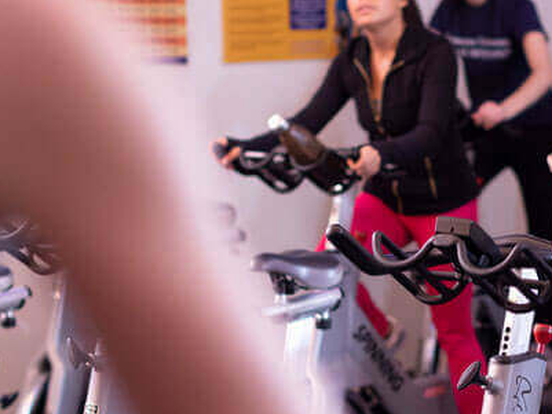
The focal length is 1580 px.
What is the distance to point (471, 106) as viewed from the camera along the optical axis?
638cm

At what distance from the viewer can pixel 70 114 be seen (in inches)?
28.2

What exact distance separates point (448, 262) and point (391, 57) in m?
2.13

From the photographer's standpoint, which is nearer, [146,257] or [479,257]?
[146,257]

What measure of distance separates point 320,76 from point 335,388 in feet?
7.83

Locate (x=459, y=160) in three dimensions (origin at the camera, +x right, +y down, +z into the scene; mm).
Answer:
(581, -150, 5016)

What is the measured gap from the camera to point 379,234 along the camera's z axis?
3263 millimetres

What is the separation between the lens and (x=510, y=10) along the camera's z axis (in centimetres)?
611

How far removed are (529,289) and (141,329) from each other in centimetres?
247

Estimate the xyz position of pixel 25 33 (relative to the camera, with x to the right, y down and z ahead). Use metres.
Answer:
(-0.11, -0.08, 0.71)

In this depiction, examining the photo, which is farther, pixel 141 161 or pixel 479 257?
pixel 479 257

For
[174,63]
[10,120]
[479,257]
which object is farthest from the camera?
[174,63]

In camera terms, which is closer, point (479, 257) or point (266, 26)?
point (479, 257)

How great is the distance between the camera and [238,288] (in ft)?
2.54

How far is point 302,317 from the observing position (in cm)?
366

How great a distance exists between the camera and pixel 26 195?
0.73 metres

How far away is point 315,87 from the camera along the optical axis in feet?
20.5

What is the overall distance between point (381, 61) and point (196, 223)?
4.56 metres

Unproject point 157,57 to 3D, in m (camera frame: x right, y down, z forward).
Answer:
(-0.40, -0.52, 5.60)

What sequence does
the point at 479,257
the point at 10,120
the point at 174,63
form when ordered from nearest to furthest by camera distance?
1. the point at 10,120
2. the point at 479,257
3. the point at 174,63

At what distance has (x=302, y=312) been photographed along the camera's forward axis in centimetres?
364

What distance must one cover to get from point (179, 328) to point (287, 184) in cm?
417

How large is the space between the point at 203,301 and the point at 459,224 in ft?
7.93
